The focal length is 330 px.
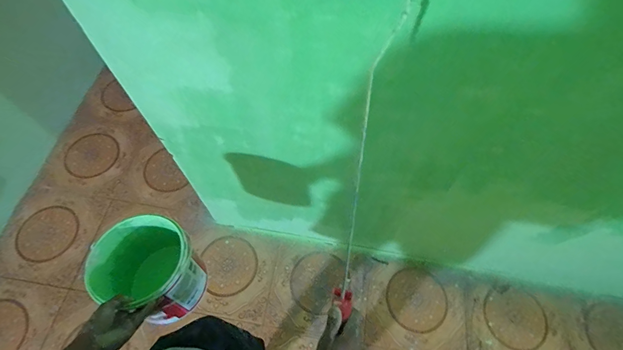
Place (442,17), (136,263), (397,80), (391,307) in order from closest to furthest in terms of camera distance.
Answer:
(442,17), (397,80), (136,263), (391,307)

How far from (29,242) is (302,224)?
1.264m

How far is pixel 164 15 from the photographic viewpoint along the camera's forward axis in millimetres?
526

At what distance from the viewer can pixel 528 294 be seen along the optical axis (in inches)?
53.05

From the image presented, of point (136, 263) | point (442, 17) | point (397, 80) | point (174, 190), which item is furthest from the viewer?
point (174, 190)

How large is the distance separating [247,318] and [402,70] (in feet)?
3.798

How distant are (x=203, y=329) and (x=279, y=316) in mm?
864

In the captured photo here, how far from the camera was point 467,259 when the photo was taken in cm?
135.1

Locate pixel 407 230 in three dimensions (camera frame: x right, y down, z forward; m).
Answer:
(0.390, 0.226, 1.334)

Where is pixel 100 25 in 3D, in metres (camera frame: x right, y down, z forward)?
(-0.379, -0.268, 0.588)

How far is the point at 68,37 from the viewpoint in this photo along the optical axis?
128.3 cm

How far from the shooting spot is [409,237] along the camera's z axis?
4.409 feet

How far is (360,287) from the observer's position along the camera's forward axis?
1.364 metres

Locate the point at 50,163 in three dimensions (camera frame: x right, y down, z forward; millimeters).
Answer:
(-1319, -57, 1656)

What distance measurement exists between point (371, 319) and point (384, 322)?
0.172ft

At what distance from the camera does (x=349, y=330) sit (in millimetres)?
1302

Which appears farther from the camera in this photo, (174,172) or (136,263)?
(174,172)

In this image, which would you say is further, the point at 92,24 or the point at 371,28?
the point at 92,24

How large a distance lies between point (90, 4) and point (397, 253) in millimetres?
1268

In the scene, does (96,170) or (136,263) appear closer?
(136,263)

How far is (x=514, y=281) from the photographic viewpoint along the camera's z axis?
4.452 ft

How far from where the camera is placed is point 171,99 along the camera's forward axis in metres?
0.718

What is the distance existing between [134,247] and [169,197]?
2.715 feet
